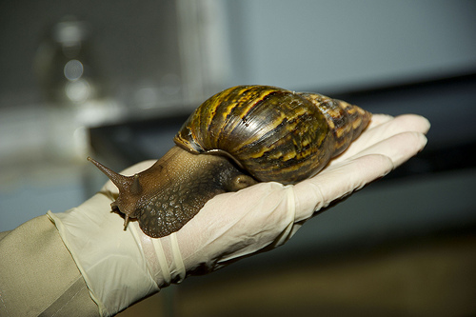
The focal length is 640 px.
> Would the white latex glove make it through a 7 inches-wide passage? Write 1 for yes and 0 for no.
1
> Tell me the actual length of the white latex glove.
Roughly 8.9 inches.
